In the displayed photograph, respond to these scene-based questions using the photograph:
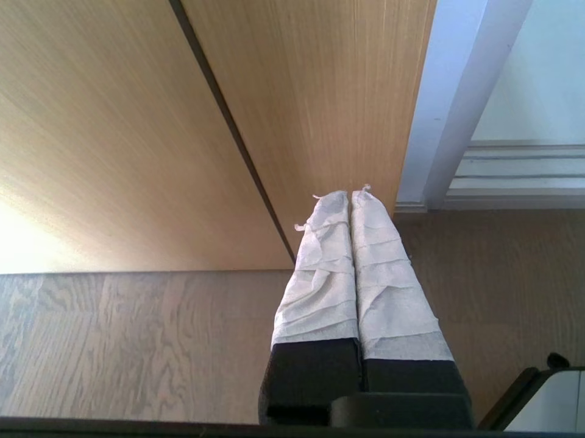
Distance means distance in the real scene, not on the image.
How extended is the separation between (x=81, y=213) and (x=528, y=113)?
80.0 centimetres

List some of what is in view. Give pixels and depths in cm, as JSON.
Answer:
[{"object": "tan wood-grain panel", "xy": [99, 121], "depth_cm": 34.8}]

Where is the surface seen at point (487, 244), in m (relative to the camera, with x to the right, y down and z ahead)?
(0.374, 0.048, 0.730)

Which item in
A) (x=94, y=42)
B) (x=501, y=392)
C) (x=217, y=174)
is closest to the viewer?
(x=94, y=42)

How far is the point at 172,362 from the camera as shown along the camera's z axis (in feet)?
2.374

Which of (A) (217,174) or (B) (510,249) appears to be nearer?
(A) (217,174)

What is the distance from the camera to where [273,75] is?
0.965 feet

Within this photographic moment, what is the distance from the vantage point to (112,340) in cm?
75.6

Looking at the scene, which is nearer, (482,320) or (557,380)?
(557,380)

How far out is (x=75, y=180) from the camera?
0.448 metres

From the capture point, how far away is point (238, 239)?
2.017 ft

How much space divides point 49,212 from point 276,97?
38.9 centimetres

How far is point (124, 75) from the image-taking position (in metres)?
0.297

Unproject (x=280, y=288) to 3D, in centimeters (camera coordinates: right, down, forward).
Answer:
(-2.1, 13.3, 75.5)

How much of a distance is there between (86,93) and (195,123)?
8.6cm

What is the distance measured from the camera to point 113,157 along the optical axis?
0.403 meters

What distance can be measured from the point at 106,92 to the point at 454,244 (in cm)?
64.0

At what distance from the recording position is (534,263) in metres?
0.704
